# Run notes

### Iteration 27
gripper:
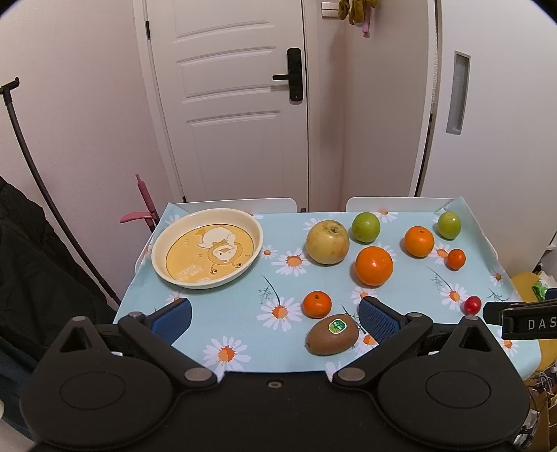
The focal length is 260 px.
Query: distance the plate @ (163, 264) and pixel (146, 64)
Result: Approximately 118.3 cm

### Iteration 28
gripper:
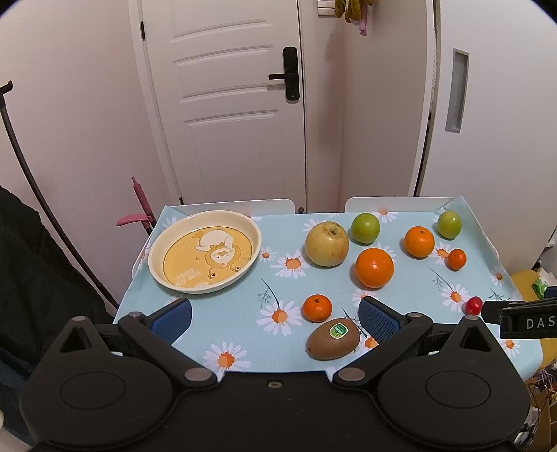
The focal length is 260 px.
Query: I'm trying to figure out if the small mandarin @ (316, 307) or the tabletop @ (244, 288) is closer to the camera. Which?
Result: The small mandarin
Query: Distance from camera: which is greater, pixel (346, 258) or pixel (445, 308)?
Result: Pixel (346, 258)
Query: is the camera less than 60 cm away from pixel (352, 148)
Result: No
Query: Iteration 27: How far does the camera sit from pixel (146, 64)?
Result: Approximately 97.4 cm
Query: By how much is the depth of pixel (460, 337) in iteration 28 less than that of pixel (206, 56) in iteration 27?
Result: 92.0 cm

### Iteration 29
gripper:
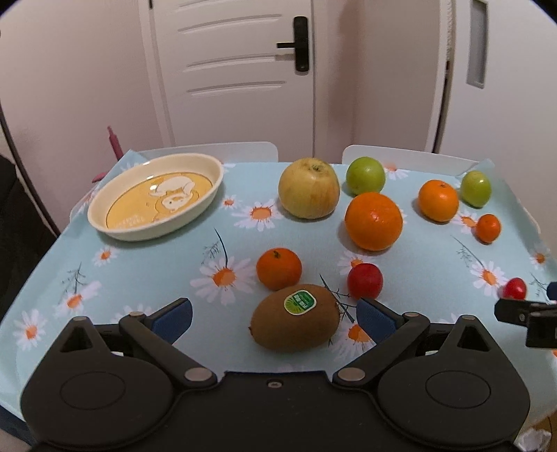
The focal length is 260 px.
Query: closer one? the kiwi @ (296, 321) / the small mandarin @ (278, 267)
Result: The kiwi
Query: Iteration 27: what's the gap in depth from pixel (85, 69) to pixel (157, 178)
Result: Approximately 70.2 cm
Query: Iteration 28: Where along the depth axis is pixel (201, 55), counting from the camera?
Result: Approximately 97.3 cm
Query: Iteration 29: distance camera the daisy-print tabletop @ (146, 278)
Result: Approximately 24.0 cm
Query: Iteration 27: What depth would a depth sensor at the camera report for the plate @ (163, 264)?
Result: Approximately 42.3 cm
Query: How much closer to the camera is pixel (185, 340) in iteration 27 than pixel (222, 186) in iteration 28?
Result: 113.7 cm
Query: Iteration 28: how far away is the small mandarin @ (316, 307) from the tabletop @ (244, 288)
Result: Approximately 12.2 cm
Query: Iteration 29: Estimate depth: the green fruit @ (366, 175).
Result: Approximately 30.2 cm
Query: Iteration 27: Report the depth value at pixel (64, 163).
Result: Approximately 61.7 cm
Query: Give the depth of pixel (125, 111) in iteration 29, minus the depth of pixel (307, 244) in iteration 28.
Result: 50.4 cm
